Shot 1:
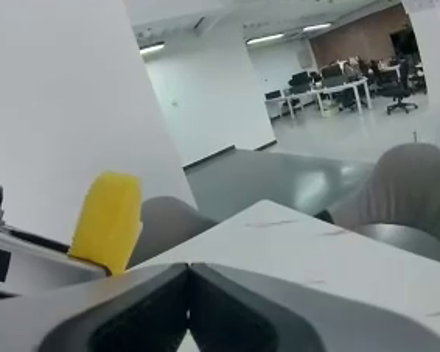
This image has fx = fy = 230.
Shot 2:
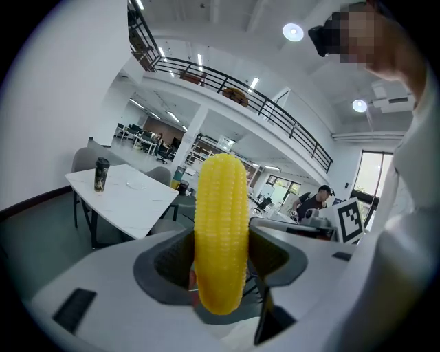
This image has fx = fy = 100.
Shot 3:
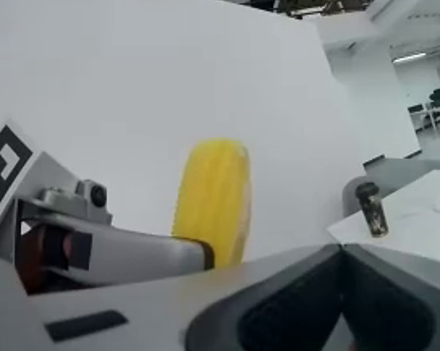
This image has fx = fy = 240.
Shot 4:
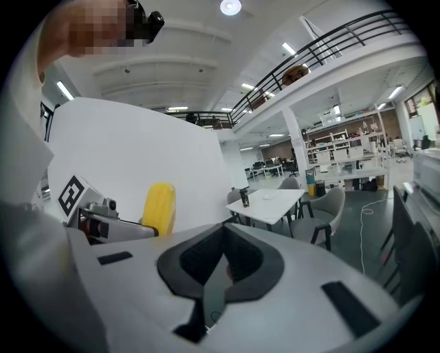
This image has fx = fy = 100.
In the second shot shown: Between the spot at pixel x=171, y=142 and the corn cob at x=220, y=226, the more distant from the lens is the spot at pixel x=171, y=142.
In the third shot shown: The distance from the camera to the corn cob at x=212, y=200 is 0.16 m.
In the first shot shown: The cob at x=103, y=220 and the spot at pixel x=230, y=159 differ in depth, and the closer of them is the cob at x=103, y=220.
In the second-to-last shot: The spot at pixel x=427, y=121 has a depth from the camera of 4.73 m.
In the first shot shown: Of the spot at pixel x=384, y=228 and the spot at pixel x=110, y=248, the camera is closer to the spot at pixel x=110, y=248.
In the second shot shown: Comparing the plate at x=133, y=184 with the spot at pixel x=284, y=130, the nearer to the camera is the plate at x=133, y=184.
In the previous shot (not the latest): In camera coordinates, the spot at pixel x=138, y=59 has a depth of 1.73 m.
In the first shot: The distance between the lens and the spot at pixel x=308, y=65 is 5.79 m.
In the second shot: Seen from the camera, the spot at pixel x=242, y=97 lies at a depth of 2.68 m.
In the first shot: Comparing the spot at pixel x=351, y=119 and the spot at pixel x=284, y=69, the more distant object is the spot at pixel x=284, y=69.
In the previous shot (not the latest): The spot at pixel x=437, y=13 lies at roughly 2.63 m from the camera.
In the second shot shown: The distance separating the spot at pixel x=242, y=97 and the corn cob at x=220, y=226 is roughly 3.64 m.
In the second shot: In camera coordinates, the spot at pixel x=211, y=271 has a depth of 0.09 m.
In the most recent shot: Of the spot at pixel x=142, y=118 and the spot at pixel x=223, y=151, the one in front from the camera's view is the spot at pixel x=142, y=118.
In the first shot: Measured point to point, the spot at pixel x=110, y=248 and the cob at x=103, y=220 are 0.02 m apart.
